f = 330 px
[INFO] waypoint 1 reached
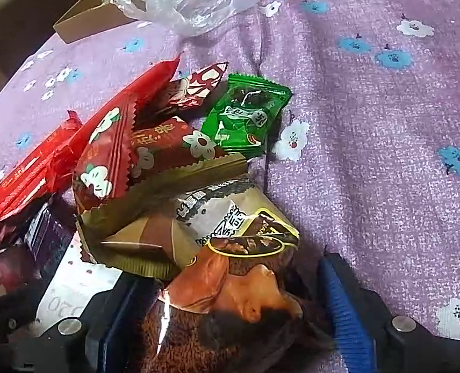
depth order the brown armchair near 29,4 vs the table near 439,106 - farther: The brown armchair
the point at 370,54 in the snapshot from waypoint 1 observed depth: 18.8 centimetres
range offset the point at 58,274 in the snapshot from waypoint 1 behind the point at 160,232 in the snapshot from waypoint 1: 2.6 centimetres
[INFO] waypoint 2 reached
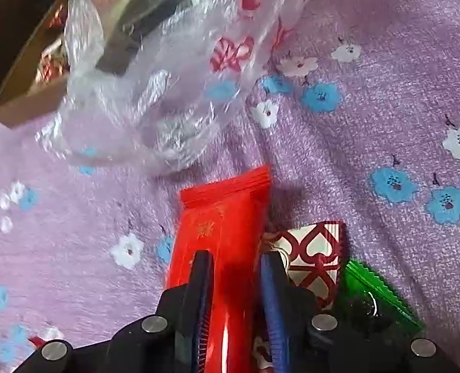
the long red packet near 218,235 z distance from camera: 14.7 centimetres
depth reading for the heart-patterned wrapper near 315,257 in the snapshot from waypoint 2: 14.2 centimetres
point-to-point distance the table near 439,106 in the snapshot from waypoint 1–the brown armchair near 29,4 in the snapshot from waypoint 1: 156.5 centimetres
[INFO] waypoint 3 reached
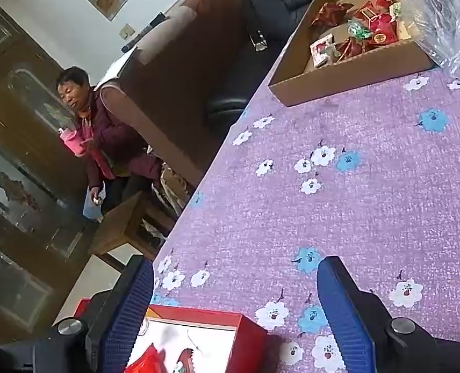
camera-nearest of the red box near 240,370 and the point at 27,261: The red box near 240,370
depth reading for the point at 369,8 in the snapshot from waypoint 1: 21.6 centimetres
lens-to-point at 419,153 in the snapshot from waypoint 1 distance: 13.7 centimetres
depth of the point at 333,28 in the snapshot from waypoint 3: 45.1 centimetres
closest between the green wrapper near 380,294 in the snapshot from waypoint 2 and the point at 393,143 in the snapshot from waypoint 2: The green wrapper near 380,294 in the snapshot from waypoint 2
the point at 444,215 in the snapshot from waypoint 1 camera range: 11.7 centimetres
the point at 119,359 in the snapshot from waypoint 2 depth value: 6.6 centimetres
